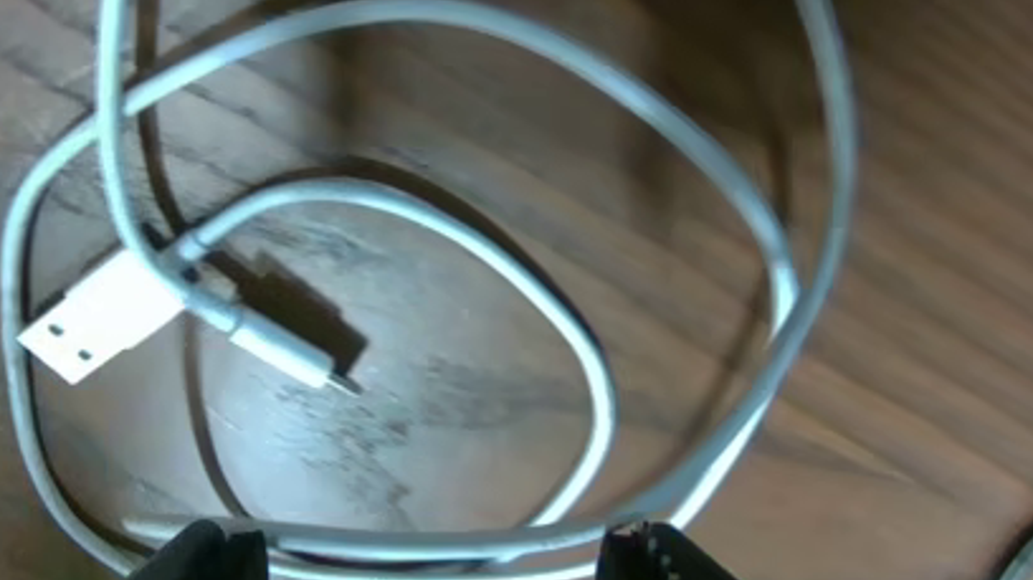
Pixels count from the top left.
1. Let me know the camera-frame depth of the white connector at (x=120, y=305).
Close to 12.9 centimeters.
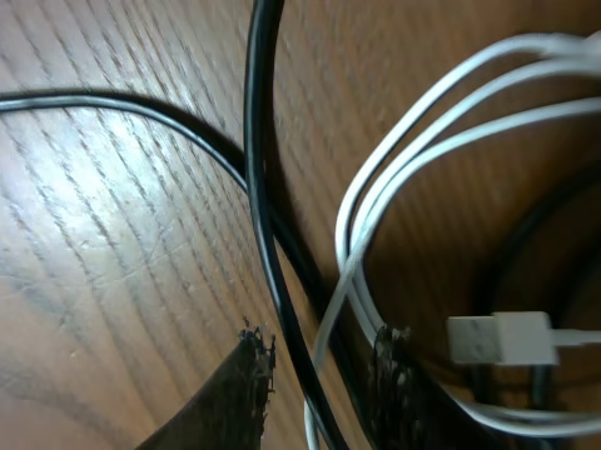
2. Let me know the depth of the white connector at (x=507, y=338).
Close to 10.9 centimeters.
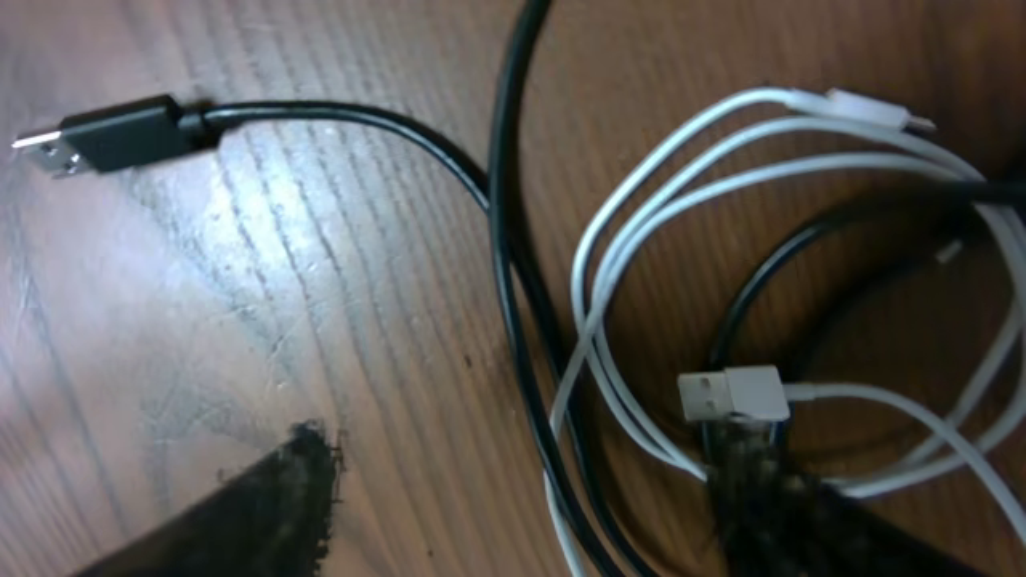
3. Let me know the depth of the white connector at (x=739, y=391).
Close to 13.5 centimeters.
